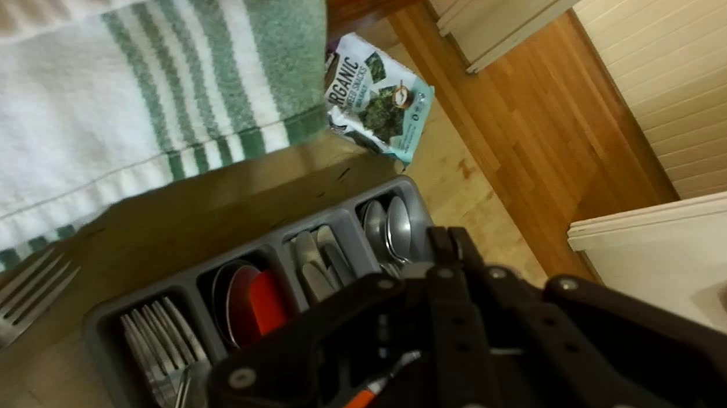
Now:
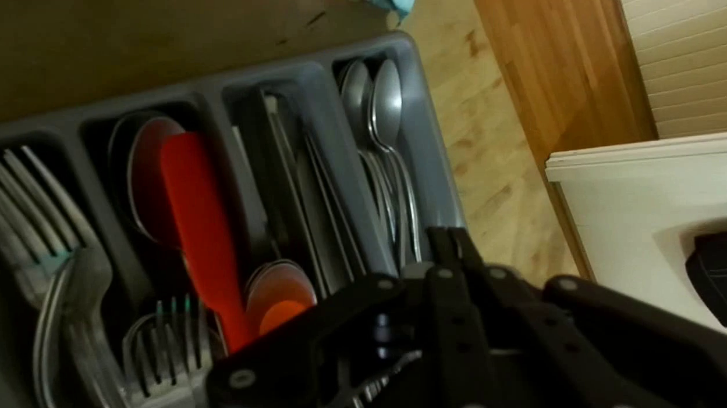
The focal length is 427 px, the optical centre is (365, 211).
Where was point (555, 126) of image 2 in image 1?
[570, 198]
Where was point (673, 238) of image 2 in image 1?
[712, 298]
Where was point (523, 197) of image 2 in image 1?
hidden
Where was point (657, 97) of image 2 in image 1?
[667, 158]
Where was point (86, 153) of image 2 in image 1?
[199, 295]
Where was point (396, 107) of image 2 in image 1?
[406, 229]
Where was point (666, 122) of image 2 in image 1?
[682, 180]
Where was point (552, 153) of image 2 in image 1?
[572, 223]
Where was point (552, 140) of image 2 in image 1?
[569, 211]
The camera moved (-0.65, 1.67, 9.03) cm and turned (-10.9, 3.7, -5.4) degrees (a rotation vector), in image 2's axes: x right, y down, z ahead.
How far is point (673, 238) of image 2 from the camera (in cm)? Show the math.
In image 1: (712, 298)
Lens distortion: small
With the camera's turn undone = (712, 298) rotated by (10.9, -3.7, 5.4) degrees = (655, 242)
Shift in x = 655 - 673 = -18 px
Pixels from centre = 655 - 365 = 290 px
Depth = (focal length * move right - pixels from centre * move ahead) / shift = (427 * (-0.65) - 290 * 9.03) / (-18) = (-277.55 - 2618.7) / (-18) = -2896.25 / (-18) = 160.9 cm
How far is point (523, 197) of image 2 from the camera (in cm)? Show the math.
In image 1: hidden, so can't triangulate
Depth by eye: about 39.9 cm
